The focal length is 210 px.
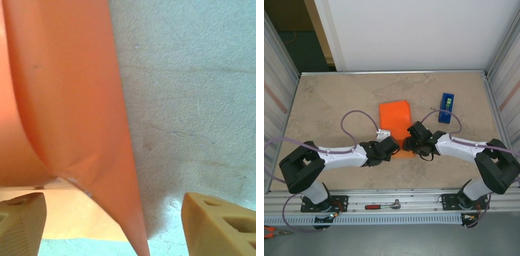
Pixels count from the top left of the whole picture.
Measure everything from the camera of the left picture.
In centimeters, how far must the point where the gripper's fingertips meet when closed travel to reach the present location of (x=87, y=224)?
5.0

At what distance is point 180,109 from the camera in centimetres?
10.6

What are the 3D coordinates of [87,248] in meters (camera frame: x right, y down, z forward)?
(-0.026, 0.079, 0.135)

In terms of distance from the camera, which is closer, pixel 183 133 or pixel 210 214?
pixel 210 214

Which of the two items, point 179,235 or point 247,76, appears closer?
point 247,76

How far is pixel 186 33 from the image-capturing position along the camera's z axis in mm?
100

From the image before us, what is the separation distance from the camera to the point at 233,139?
10.2 cm

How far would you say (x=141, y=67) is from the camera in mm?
108

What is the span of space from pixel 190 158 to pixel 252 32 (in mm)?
62

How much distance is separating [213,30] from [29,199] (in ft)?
0.35

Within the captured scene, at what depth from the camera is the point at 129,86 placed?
110 millimetres

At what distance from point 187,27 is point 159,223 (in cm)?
10.2

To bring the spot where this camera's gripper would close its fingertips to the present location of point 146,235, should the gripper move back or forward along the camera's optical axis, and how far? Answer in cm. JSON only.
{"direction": "forward", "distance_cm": 2.5}

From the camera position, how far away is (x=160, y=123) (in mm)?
110

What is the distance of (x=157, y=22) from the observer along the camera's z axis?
0.10 metres

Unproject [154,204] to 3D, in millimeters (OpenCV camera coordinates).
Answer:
(14, 43, 118)

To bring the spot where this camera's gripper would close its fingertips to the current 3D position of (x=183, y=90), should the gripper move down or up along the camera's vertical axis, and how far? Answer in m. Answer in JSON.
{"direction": "up", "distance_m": 0.052}

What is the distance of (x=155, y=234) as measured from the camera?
0.12 meters

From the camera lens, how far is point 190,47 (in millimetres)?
100

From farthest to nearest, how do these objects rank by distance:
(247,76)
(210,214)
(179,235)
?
(179,235), (247,76), (210,214)

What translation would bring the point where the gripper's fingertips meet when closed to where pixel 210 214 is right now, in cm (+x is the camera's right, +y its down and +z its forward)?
(3.4, -0.4, -2.0)

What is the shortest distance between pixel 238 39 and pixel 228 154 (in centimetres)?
5.2

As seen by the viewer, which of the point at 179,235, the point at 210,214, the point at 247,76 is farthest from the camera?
the point at 179,235

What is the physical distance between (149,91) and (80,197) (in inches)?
2.99

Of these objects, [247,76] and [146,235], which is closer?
[247,76]

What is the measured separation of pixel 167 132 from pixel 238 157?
0.03 metres

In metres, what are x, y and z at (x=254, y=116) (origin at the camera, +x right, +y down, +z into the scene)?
(0.056, -0.005, 0.098)
